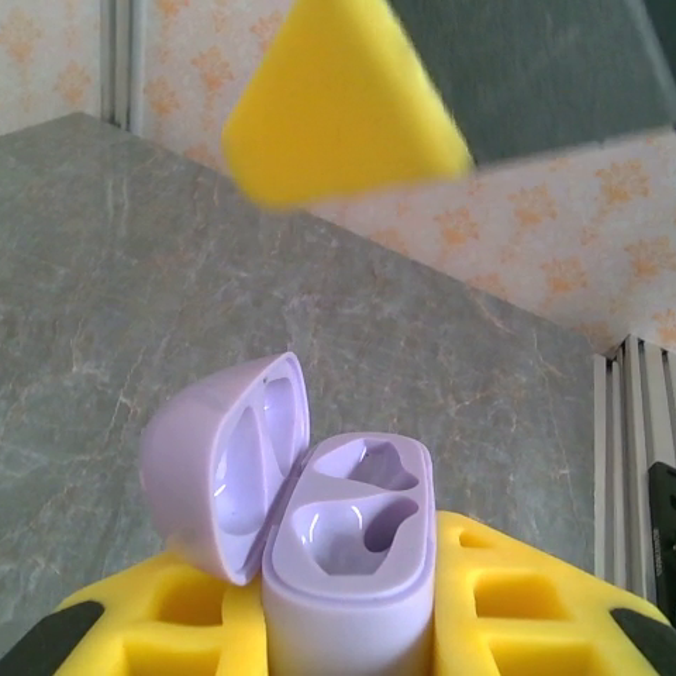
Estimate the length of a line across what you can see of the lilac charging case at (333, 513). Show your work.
Physical size ≈ 3.6 cm
Edge pixels: (153, 516), (434, 512)
Size in the image = √((434 − 153)² + (516 − 512)²) = 281 px
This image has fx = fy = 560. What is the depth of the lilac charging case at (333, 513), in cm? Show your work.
Distance from the camera = focal length × physical size / size in the image = 560 × 3.6 / 281 = 7.2 cm
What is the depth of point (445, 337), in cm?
56.5
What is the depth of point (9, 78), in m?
0.597
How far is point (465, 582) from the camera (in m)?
0.067
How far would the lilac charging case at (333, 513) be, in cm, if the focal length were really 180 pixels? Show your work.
Distance from the camera = focal length × physical size / size in the image = 180 × 3.6 / 281 = 2.3 cm
